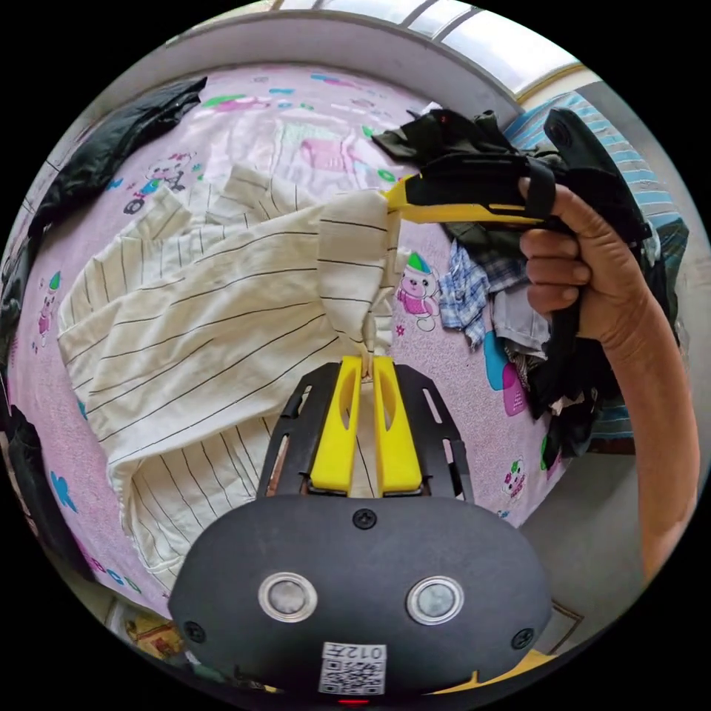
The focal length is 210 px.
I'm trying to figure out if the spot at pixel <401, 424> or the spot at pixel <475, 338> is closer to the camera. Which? spot at pixel <401, 424>
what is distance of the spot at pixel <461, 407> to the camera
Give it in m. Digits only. 0.314
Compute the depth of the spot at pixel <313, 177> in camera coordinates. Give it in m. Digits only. 0.258
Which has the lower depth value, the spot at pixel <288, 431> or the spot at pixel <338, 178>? spot at pixel <288, 431>
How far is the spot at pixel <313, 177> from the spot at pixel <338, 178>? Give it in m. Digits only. 0.043
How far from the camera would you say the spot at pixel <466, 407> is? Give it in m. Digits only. 0.319
